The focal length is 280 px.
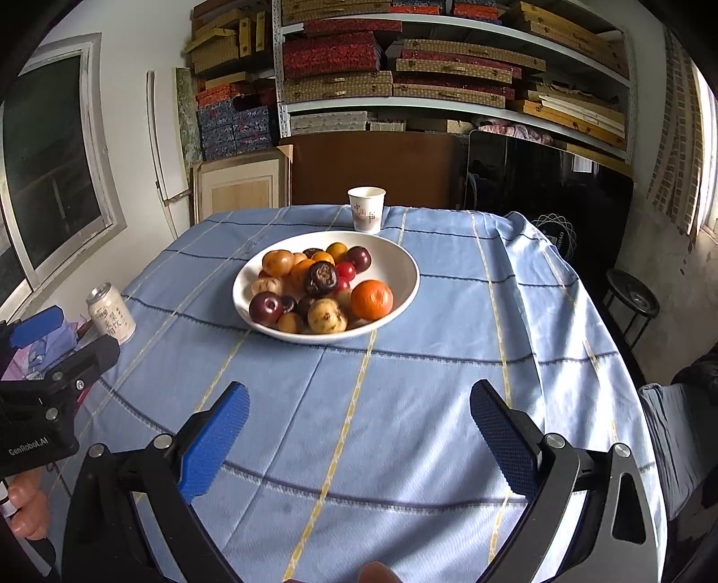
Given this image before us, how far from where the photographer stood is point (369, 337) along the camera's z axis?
0.326 m

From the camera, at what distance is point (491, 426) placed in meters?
0.088

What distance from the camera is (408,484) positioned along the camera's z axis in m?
0.192

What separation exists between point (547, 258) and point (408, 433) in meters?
0.437

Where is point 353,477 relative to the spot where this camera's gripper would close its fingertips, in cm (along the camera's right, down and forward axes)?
(-0.7, 10.7, 7.0)

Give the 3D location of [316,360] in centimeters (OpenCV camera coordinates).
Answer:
(-5.0, 6.0, 30.0)

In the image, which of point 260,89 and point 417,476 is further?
point 260,89

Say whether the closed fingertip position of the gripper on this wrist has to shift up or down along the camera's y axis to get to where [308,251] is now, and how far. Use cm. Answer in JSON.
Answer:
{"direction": "up", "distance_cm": 12.4}

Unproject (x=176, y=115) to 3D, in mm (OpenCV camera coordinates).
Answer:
(-1066, -1102, 1032)

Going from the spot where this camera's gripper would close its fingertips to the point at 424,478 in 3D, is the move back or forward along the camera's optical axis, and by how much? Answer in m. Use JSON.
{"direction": "forward", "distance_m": 0.066}

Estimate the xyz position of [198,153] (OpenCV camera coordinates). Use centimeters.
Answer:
(-102.4, -96.1, 132.0)

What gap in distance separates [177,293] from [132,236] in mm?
1130

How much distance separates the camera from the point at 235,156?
4.173 feet

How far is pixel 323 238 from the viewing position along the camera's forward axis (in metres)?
0.467

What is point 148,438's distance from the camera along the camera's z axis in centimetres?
20.9

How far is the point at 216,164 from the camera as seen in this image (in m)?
1.281

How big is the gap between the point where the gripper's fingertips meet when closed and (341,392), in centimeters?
14.8

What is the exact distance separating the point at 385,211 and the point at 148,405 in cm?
59.0

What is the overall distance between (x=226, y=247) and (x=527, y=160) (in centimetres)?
123.1

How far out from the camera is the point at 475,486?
18.1cm

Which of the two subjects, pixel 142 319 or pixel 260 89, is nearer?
pixel 142 319

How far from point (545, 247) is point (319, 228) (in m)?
0.481

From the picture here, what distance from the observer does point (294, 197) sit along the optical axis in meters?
1.354

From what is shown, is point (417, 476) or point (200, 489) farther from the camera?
point (417, 476)

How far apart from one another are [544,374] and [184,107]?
1953 millimetres

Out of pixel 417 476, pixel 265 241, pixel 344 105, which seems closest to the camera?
pixel 417 476

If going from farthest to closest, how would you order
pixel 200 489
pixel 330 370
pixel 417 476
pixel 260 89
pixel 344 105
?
1. pixel 260 89
2. pixel 344 105
3. pixel 330 370
4. pixel 417 476
5. pixel 200 489
